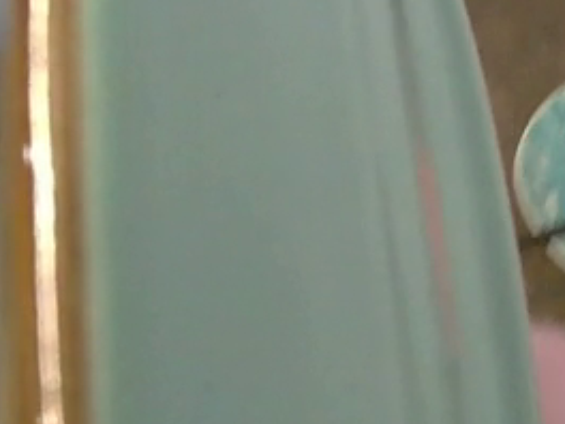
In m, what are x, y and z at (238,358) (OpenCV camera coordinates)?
(-0.003, 0.010, 0.059)

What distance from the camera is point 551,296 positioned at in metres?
0.45

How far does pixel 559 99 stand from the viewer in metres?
0.52

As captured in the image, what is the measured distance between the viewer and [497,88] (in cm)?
57.3

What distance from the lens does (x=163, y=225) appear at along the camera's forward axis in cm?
5.9

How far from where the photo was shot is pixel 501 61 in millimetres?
595

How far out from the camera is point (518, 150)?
0.49 meters

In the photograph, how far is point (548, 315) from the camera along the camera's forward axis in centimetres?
44.2

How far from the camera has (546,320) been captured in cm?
44.0

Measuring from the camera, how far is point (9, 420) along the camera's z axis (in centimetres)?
45.7

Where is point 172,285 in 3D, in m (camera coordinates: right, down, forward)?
(-0.007, 0.005, 0.058)

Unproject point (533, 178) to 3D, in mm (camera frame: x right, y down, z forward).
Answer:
(149, -20, 482)
